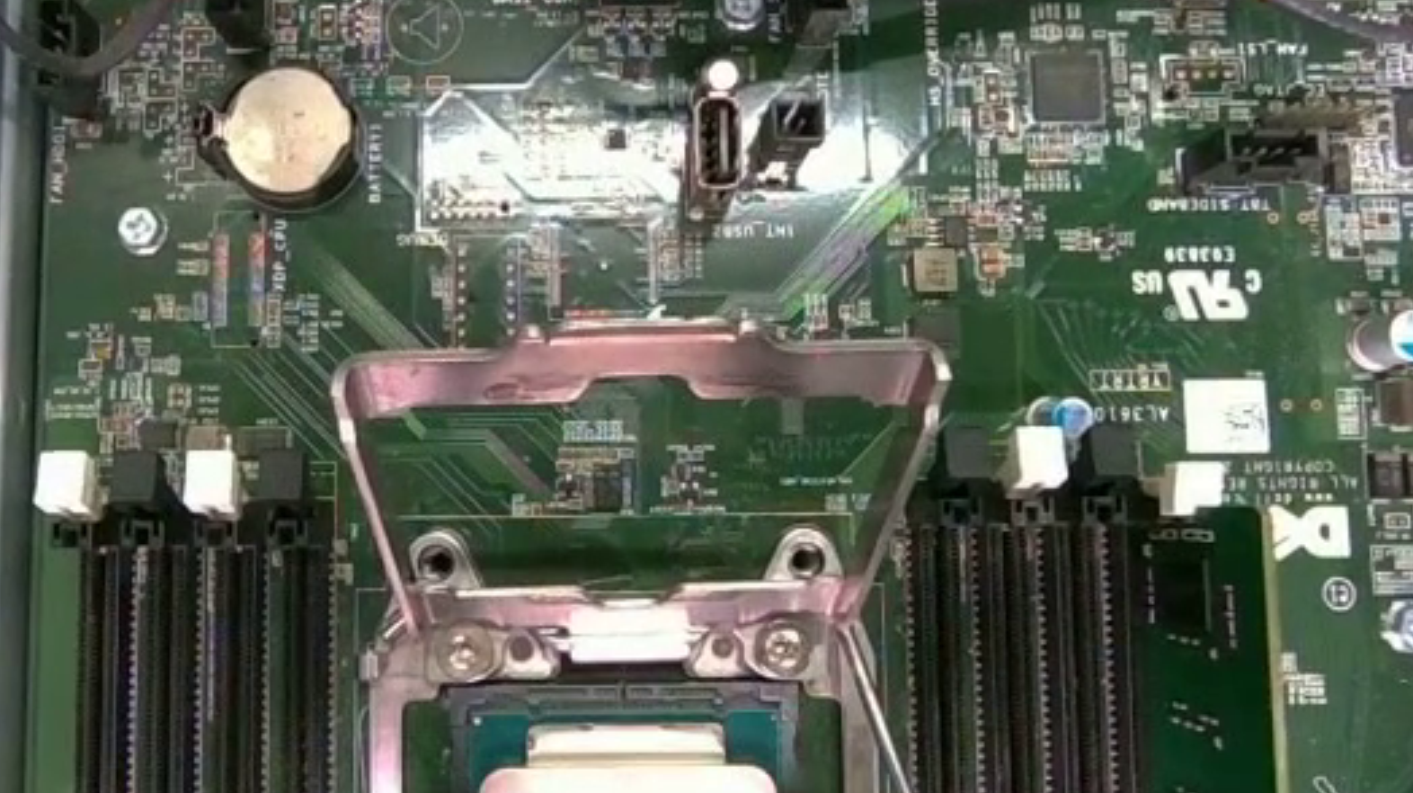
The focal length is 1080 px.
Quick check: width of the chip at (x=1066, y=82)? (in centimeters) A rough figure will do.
roughly 1 cm
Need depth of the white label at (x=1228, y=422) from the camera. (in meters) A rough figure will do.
roughly 0.16 m
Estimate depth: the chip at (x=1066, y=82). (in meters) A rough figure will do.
roughly 0.17 m
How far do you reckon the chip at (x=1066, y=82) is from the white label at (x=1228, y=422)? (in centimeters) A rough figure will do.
roughly 6 cm
